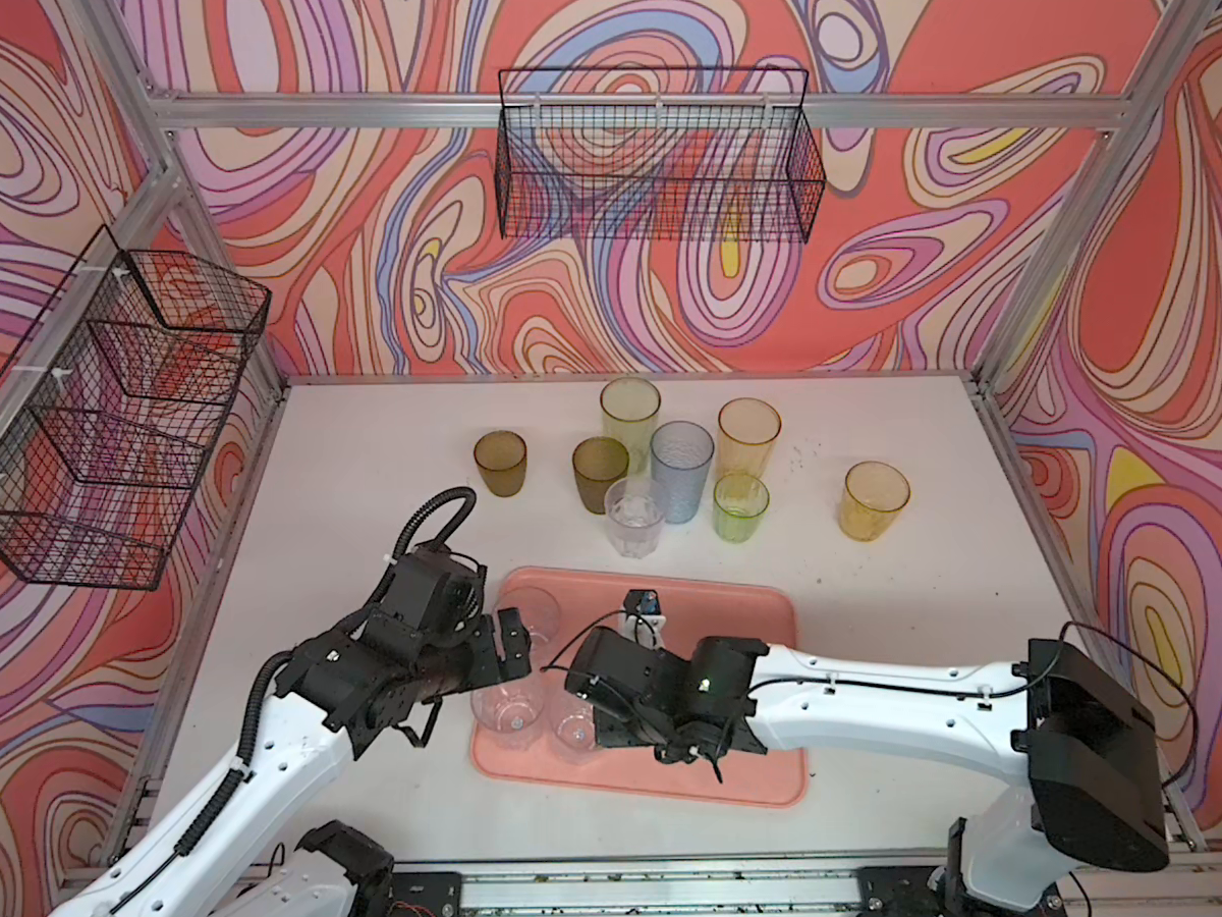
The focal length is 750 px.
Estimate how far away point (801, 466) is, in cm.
111.8
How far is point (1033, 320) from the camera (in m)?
1.155
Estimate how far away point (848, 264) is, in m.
1.118
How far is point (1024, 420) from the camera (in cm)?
118.5
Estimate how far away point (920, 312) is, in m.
1.185
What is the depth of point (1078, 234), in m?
1.040
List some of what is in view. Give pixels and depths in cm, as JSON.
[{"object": "brown short cup", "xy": [501, 456], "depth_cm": 103.7}, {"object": "olive brown short cup", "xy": [600, 462], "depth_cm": 104.8}, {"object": "tall yellow-green cup", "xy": [630, 405], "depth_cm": 101.2}, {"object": "green short cup", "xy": [738, 506], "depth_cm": 106.3}, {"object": "tall orange cup", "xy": [746, 429], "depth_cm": 98.9}, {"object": "tall blue cup", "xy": [682, 449], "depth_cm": 102.5}]
